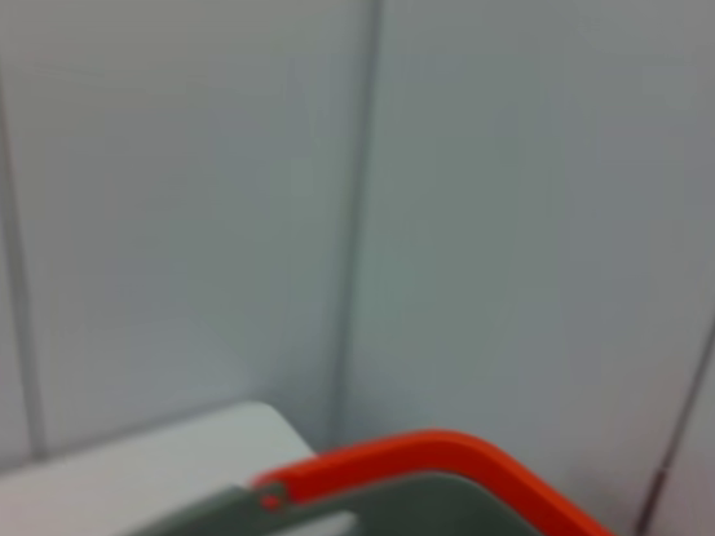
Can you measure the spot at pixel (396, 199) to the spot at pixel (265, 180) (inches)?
4.6 inches
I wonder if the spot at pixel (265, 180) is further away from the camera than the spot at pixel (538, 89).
yes
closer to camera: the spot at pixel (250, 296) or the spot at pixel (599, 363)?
the spot at pixel (599, 363)
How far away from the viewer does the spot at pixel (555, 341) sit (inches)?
19.4 inches
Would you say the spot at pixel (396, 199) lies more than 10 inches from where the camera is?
yes
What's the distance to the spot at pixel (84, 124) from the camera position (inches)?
23.3 inches
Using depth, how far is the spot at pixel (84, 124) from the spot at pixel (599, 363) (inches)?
15.9 inches
